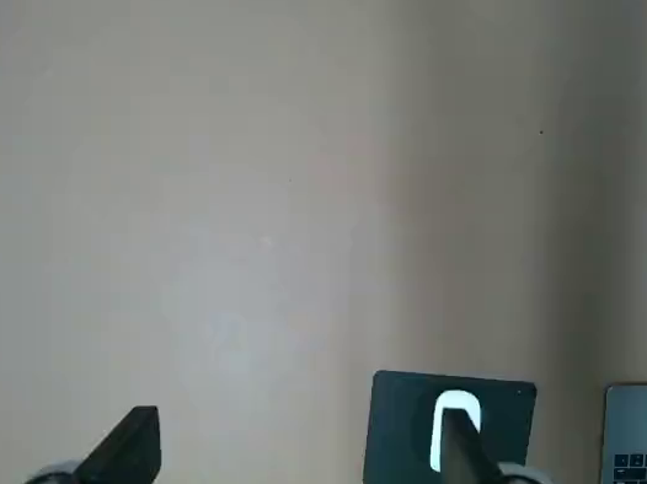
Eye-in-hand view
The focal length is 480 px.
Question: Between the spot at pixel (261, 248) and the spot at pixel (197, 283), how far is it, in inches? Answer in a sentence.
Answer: The estimated distance from the spot at pixel (261, 248) to the spot at pixel (197, 283) is 3.6 inches.

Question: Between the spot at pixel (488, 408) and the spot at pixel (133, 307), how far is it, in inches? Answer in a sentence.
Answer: The estimated distance from the spot at pixel (488, 408) to the spot at pixel (133, 307) is 18.4 inches.

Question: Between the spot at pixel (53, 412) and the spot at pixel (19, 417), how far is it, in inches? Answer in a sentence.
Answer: The estimated distance from the spot at pixel (53, 412) to the spot at pixel (19, 417) is 1.9 inches.

